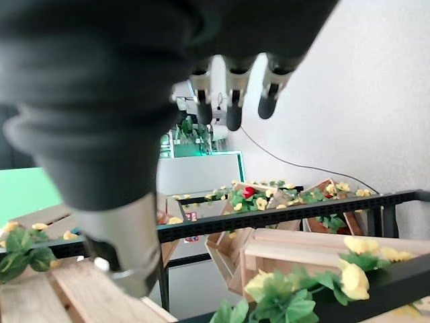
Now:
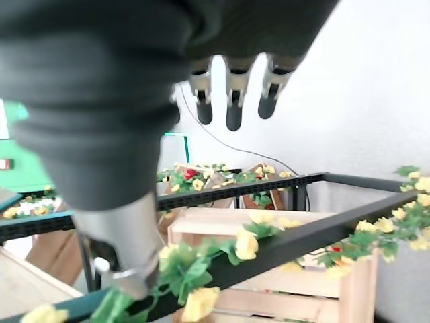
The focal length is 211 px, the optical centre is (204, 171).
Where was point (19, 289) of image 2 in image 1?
[112, 302]
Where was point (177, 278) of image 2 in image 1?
[276, 313]
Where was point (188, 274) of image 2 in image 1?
[289, 311]
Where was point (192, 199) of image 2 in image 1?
[259, 219]
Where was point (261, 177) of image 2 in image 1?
[331, 196]
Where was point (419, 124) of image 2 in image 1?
out of view
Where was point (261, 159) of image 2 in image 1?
[327, 175]
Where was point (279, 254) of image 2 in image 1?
[393, 294]
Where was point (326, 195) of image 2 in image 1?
[421, 218]
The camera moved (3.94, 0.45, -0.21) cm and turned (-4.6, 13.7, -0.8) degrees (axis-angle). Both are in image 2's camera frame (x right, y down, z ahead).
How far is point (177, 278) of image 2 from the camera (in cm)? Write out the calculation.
In image 1: (276, 313)
Lens distortion: small
Without the rotation = (276, 313) rotated by (4.6, -13.7, 0.8) degrees = (219, 284)
Parallax in x = 219 - 177 = 42 px
Pixels from centre = 219 - 204 = 15 px
Depth = (focal length × move right - pixels from centre × move ahead) / parallax = (211 × 3.94 - 15 × (-0.21)) / 42 = (831.34 - (-3.15)) / 42 = 834.49 / 42 = 19.9 cm
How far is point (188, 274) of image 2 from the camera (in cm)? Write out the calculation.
In image 1: (289, 311)
Lens distortion: small
Without the rotation = (289, 311) rotated by (4.6, -13.7, 0.8) degrees = (230, 281)
Parallax in x = 230 - 188 = 42 px
Pixels from centre = 230 - 204 = 26 px
Depth = (focal length × move right - pixels from centre × move ahead) / parallax = (211 × 3.94 - 26 × (-0.21)) / 42 = (831.34 - (-5.46)) / 42 = 836.8 / 42 = 19.9 cm
